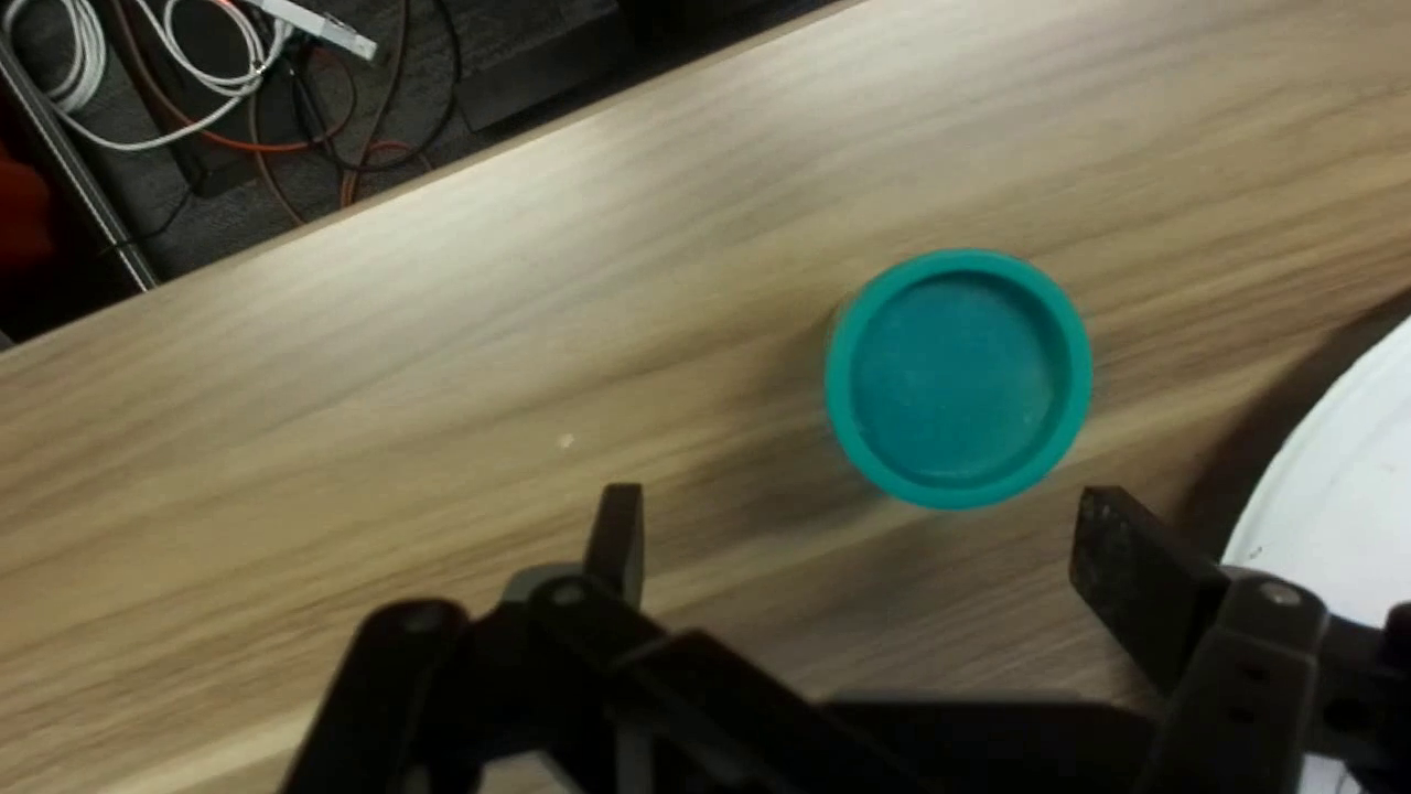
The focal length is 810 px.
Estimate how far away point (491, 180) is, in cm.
20.2
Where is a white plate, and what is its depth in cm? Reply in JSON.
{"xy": [1325, 522], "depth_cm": 21.3}
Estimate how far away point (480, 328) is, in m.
0.209
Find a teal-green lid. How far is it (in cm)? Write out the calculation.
Location: (957, 378)
Opposite edges: (831, 421), (1086, 336)
Size in pixels = sqrt((1086 - 831)^2 + (421 - 336)^2) = 269 px
Actual size ≈ 5.1 cm
Depth = focal length * actual size / size in pixels = 810 * 5.1 / 269 = 15.4 cm
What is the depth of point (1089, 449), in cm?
21.4
